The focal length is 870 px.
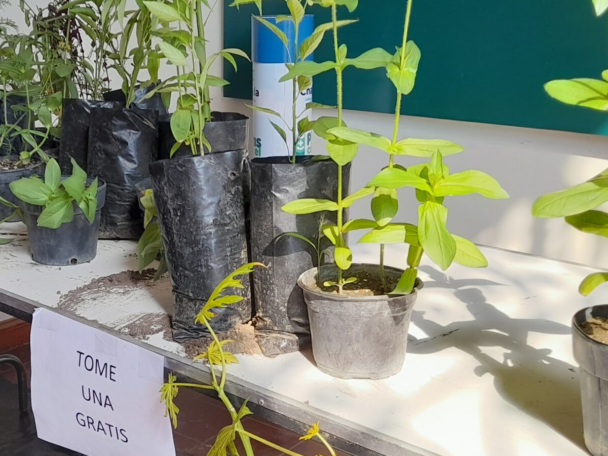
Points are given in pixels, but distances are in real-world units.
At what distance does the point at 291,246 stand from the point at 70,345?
347 millimetres

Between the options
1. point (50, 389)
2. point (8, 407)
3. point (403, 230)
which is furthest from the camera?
point (8, 407)

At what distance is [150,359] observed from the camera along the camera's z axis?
1114 millimetres

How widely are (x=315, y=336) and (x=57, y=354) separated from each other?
39cm

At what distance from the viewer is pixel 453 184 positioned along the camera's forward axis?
978 mm

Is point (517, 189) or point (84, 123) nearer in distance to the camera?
point (84, 123)

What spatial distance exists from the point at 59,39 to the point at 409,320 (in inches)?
50.0

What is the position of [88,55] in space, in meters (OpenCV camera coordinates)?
(-0.80, -0.64, 3.14)

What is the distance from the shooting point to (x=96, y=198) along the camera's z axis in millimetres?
1448

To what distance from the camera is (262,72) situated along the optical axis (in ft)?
5.30

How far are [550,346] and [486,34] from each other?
1.19 meters

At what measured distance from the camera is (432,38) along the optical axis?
2286mm

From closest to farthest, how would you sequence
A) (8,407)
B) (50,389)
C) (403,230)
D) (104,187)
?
(403,230) → (50,389) → (104,187) → (8,407)

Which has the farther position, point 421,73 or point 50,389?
point 421,73

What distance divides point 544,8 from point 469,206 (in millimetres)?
522

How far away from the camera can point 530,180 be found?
7.29 ft

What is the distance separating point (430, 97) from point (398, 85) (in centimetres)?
131

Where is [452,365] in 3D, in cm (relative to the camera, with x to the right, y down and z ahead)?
(18, 17, 113)

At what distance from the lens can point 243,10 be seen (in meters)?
2.65

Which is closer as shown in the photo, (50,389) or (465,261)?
(465,261)

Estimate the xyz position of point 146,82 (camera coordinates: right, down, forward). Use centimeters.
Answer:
(-32, -29, 173)

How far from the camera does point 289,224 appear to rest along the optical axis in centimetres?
114

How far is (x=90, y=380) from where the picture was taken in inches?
46.6
